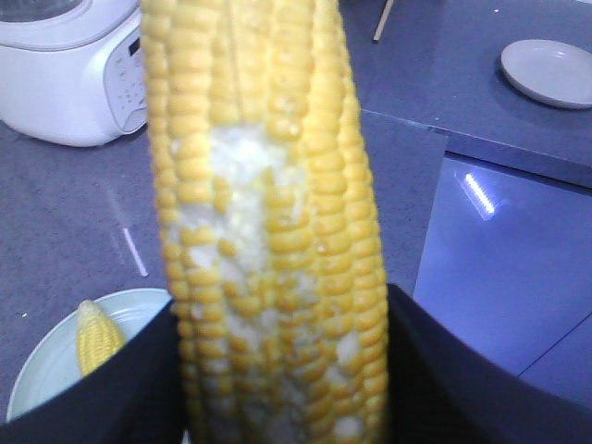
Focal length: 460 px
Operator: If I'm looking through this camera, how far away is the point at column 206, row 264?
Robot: ~8.4 cm
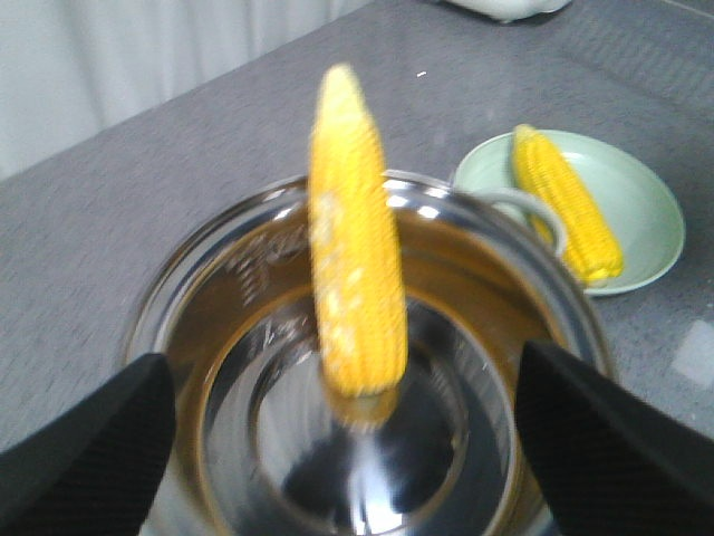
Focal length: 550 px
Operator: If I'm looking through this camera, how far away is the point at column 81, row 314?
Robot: ~42.1 cm
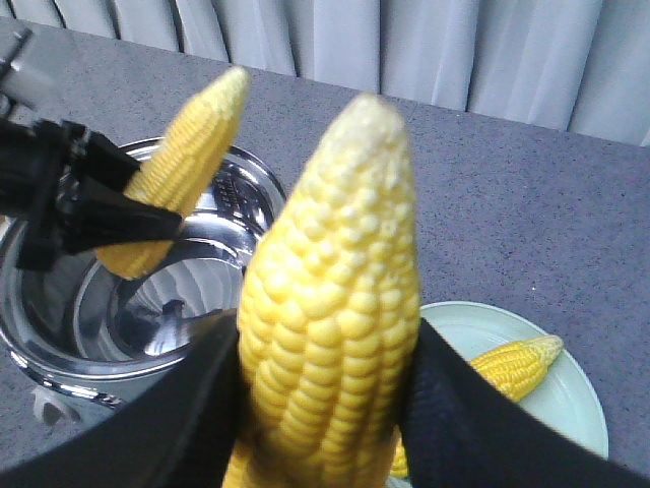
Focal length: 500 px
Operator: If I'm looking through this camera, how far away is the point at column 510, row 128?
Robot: ~67.2 cm
